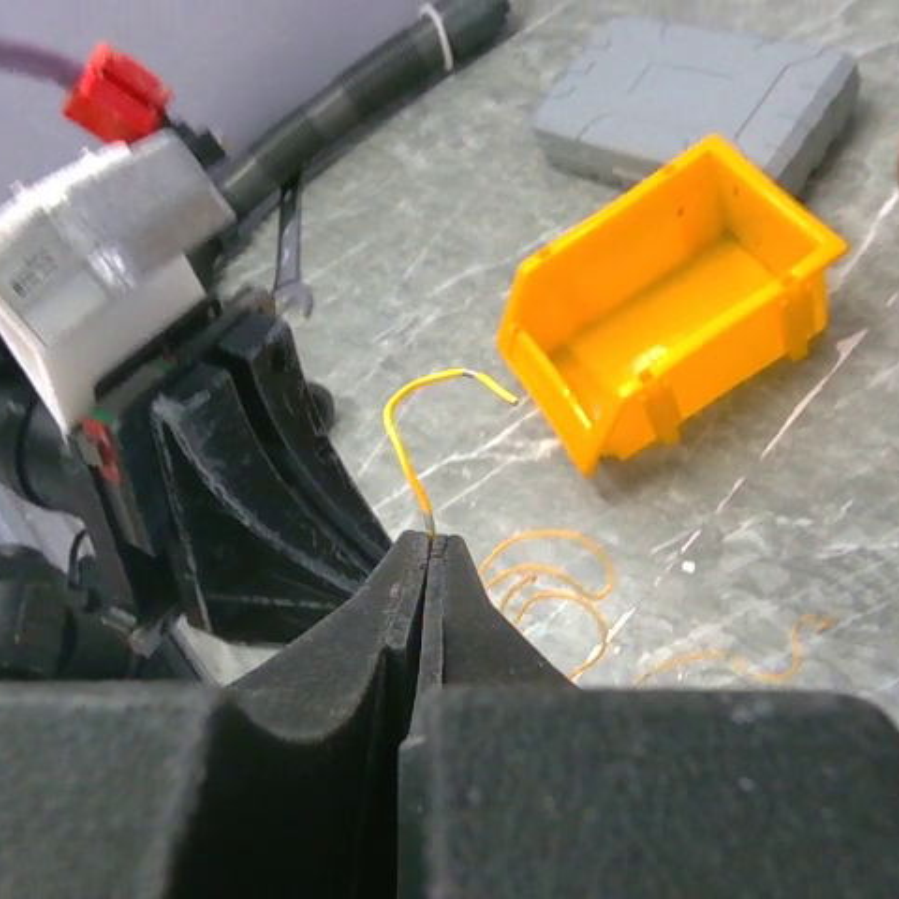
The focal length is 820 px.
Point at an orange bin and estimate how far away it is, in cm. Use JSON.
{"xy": [671, 298], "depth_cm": 53.4}
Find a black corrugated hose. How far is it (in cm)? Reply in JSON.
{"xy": [399, 66], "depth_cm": 71.1}
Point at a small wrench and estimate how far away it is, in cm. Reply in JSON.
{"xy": [300, 298], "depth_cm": 67.7}
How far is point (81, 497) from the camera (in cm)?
22.3
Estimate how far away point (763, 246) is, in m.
0.49
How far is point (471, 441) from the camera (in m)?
0.55
